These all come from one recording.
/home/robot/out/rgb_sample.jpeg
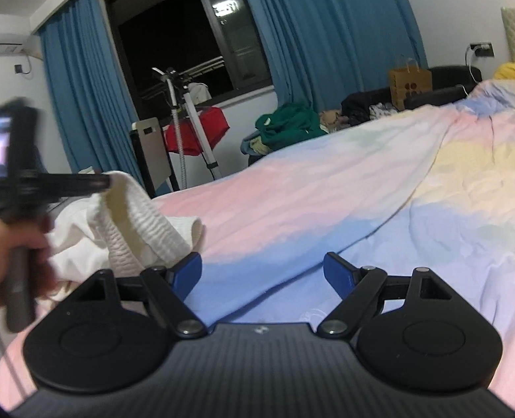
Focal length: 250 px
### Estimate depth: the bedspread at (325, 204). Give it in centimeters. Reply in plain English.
Its depth is about 41.9 centimeters.

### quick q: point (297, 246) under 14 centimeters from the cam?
No

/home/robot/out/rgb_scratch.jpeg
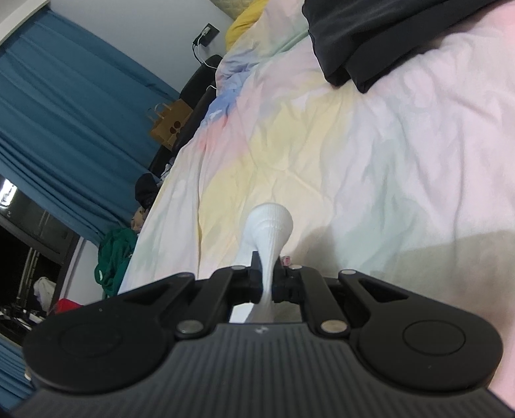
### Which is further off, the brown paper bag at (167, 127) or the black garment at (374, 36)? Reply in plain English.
The brown paper bag is the more distant one.

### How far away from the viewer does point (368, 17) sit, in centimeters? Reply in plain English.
The depth is 21.0 centimeters.

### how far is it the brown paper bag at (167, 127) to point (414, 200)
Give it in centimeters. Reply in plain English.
Approximately 169.9 centimeters.

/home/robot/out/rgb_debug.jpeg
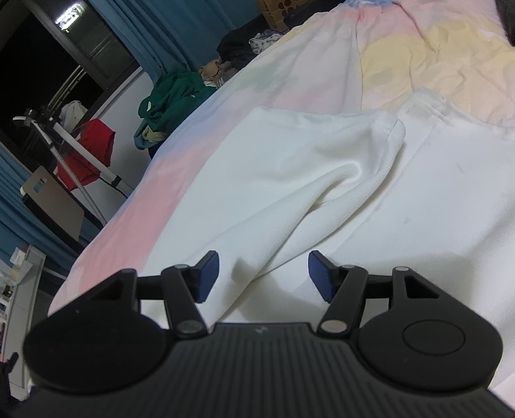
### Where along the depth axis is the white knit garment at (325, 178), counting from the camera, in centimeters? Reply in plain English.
Around 22.4 centimeters.

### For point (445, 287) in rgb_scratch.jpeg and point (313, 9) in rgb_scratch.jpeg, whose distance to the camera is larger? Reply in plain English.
Point (313, 9) in rgb_scratch.jpeg is deeper.

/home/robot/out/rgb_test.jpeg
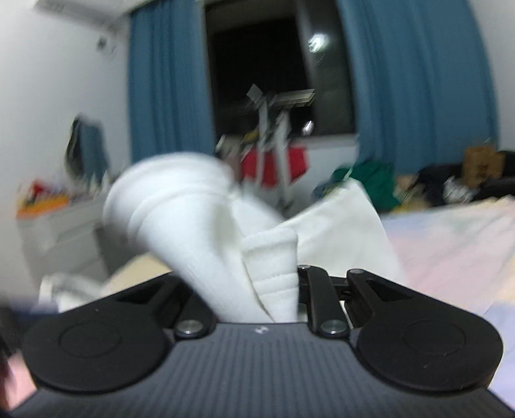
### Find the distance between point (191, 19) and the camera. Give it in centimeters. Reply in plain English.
167.0 centimeters.

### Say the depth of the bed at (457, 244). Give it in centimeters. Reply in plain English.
Roughly 43.2 centimeters from the viewpoint.

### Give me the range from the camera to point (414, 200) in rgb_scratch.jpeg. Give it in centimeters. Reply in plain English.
Approximately 15.7 centimeters.

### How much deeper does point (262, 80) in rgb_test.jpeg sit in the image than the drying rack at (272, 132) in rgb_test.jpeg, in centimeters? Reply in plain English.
Point (262, 80) in rgb_test.jpeg is farther by 69.5 centimeters.

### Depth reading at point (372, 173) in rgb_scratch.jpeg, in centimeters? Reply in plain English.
Point (372, 173) in rgb_scratch.jpeg sits about 20.1 centimeters away.

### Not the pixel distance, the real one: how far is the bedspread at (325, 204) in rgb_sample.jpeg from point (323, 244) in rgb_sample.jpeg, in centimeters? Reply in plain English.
11.5 centimeters

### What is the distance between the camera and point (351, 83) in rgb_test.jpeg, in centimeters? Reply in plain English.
Somewhere near 169.9 centimeters.

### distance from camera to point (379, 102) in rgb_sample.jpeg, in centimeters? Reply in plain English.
That's 156.8 centimeters.

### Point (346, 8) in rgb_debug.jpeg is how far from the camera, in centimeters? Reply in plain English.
Somewhere near 52.5 centimeters.

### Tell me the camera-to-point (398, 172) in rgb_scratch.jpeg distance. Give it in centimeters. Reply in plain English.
17.8 centimeters from the camera.

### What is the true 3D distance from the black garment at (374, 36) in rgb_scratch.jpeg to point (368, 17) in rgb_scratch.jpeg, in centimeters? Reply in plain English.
Looks like 3.1 centimeters.

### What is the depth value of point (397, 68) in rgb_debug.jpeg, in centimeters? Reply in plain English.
Maybe 28.8 centimeters.

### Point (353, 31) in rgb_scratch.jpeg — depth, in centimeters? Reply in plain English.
The camera is 22.3 centimeters from point (353, 31) in rgb_scratch.jpeg.

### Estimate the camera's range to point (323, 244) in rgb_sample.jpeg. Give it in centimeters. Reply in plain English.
32.3 centimeters.

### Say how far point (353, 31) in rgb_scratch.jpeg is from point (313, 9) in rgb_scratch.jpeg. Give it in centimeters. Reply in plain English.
approx 17.1 centimeters

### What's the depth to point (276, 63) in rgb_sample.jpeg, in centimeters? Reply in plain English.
Estimated at 151.8 centimeters.

